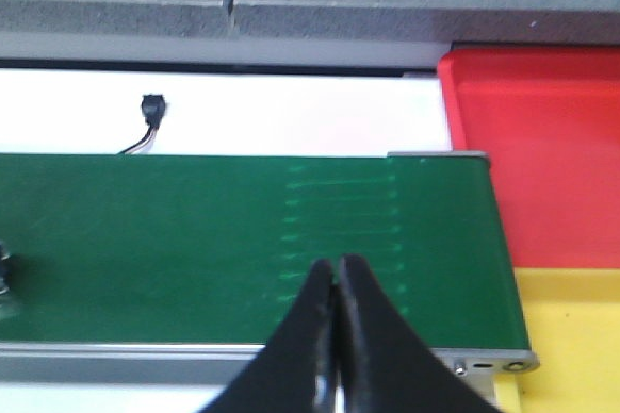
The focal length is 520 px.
### The yellow tray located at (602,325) — how far ahead of the fingertips along the approach axis? I need it in cm. Roughly is fine. Say it as you would aloud.
Twenty-two centimetres

### am i left of the yellow tray
(Y/N)
Y

